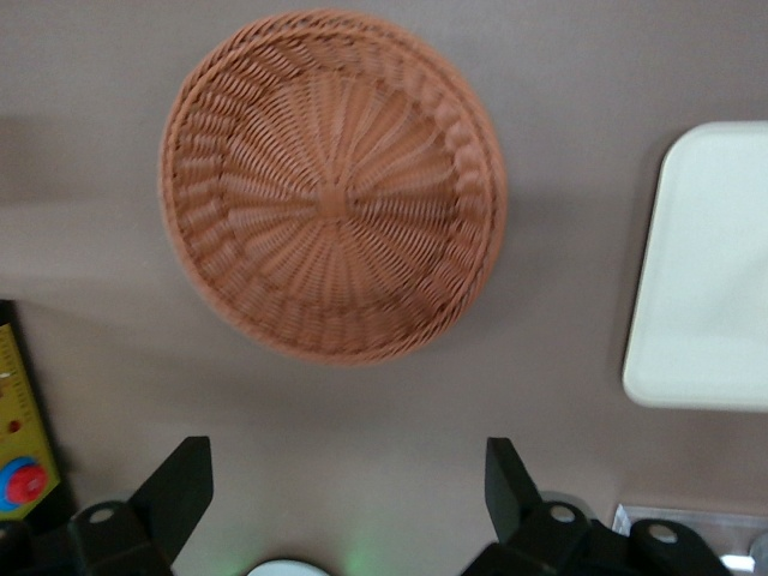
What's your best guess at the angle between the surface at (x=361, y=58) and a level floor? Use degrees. 60°.
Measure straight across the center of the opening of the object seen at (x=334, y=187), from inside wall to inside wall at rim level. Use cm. 27.3 cm.
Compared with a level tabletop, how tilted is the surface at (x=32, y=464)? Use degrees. 77°.
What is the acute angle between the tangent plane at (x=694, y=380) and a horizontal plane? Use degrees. 2°.
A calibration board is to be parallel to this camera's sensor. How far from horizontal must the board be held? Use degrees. 22°.
